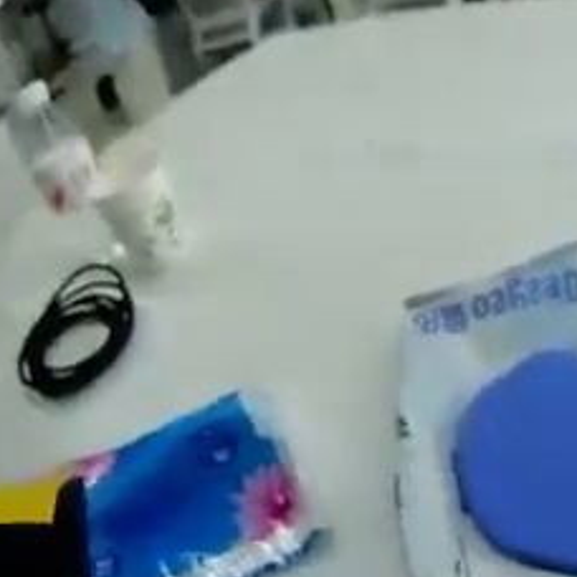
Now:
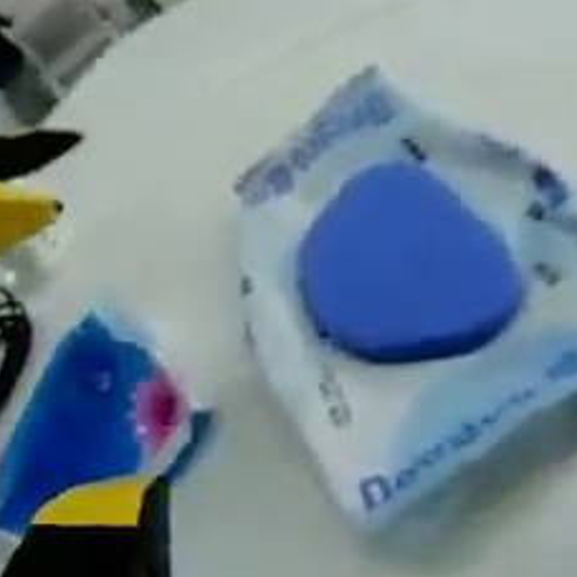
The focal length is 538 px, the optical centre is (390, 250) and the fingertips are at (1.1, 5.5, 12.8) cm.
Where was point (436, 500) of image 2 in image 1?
out of view
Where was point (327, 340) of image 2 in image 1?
[468, 515]
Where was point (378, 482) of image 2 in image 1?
out of view
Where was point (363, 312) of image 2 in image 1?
[510, 506]
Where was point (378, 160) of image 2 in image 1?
[560, 346]
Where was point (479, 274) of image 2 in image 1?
out of view
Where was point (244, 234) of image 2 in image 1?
[407, 360]
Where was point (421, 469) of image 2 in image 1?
out of view
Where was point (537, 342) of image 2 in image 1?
out of view
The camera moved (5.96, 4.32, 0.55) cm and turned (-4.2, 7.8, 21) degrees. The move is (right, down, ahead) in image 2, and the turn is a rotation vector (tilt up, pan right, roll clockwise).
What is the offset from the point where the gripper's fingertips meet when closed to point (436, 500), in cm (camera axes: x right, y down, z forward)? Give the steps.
Match in image 1: out of view, so can't triangulate
Depth by eye ≈ 12.6 cm
Right of the camera ≈ 1.2 cm
Down from the camera ≈ 6.4 cm
From the fingertips = (right, down, depth) - fingertips = (1.2, 6.4, 12.6) - (1.1, 5.5, 12.8) = (0.1, 0.9, -0.2) cm
Between the fingers? yes
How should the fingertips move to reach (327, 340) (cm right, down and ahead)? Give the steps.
Match in image 1: (468, 515)
Lens distortion: too large to triangulate
Depth by eye ≈ 19.2 cm
Right of the camera = (x - centre x) · depth / focal length = (327 - 390) · 19.2 / 538 = -2.2 cm
Down from the camera = (y - centre y) · depth / focal length = (340 - 250) · 19.2 / 538 = 3.2 cm
From the fingertips = (right, down, depth) - fingertips = (-2.2, 3.2, 19.2) - (1.1, 5.5, 12.8) = (-3.3, -2.3, 6.4) cm
Between the fingers? no
